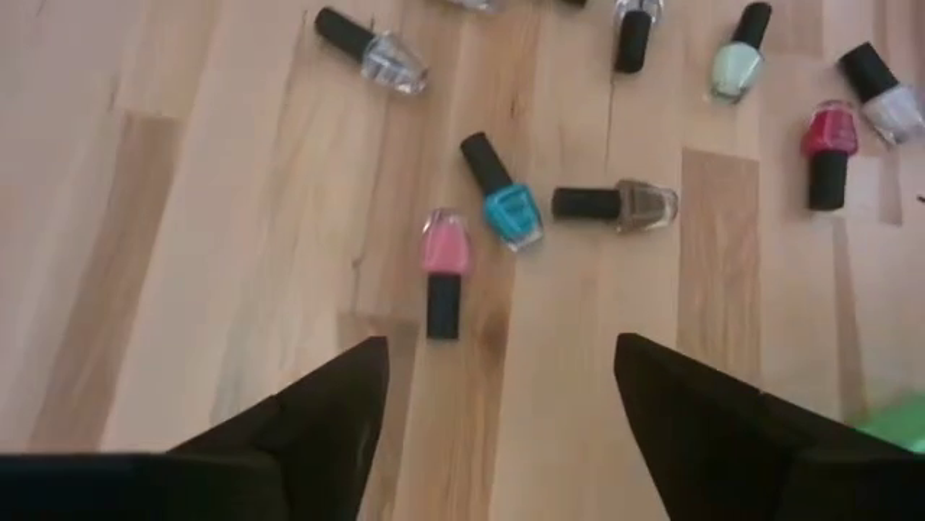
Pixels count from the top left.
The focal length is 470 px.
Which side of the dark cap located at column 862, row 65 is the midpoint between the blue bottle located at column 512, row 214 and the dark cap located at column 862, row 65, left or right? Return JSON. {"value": "left"}
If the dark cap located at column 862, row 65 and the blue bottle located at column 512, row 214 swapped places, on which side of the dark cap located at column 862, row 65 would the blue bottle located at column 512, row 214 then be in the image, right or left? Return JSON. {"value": "right"}
